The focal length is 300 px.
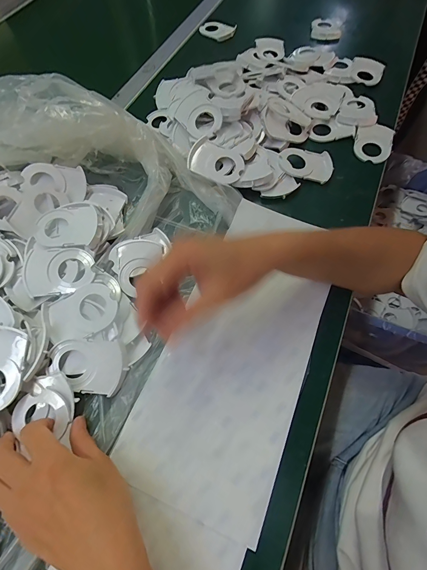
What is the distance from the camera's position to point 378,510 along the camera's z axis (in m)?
0.326

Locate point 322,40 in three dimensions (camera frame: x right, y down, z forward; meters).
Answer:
(0.221, -0.494, 0.603)

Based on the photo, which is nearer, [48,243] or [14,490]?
[14,490]

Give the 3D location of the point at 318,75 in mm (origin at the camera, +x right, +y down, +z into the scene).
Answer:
(187, -372, 529)

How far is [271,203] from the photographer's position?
1.432 ft

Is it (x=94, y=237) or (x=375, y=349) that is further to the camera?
(x=375, y=349)

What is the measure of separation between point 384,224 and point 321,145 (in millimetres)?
495

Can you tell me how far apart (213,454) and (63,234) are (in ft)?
0.997

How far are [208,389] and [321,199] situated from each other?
0.312 m

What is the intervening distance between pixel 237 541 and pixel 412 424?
7.48 inches

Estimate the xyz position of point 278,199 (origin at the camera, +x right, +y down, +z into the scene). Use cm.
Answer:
(9.4, -12.5, 43.2)

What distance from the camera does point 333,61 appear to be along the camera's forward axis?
1.821ft

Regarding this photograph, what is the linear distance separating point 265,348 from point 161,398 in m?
0.124

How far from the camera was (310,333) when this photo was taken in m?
0.342

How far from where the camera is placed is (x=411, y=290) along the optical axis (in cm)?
32.3

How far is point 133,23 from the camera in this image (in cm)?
99.7

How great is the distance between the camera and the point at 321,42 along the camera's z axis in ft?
1.988

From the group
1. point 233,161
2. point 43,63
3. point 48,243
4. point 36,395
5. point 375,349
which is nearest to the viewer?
point 36,395

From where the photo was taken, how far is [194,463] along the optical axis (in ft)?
0.931

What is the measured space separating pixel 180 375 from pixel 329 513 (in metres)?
0.289

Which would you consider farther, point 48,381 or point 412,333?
point 412,333

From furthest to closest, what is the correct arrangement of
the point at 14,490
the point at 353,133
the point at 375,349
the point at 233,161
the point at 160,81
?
the point at 375,349, the point at 160,81, the point at 353,133, the point at 233,161, the point at 14,490

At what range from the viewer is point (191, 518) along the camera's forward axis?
0.873 feet
